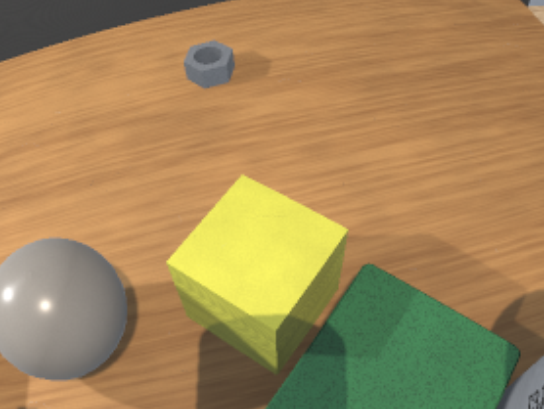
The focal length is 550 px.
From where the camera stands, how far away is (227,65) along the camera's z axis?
0.305 m

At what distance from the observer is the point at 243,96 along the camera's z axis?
1.001 ft

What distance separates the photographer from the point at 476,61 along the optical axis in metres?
0.322

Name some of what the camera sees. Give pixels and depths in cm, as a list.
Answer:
- ball (55, 310): 17.3 cm
- sponge (392, 406): 17.6 cm
- block (259, 271): 18.6 cm
- nut (206, 55): 31.8 cm

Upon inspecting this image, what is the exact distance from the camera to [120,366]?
21.4 centimetres

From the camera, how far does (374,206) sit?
0.258 metres

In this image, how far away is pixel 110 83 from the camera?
319mm

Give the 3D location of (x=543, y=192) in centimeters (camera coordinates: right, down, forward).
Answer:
(14.2, -0.9, 26.2)

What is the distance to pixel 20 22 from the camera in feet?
2.004

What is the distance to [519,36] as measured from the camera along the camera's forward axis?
1.113 feet
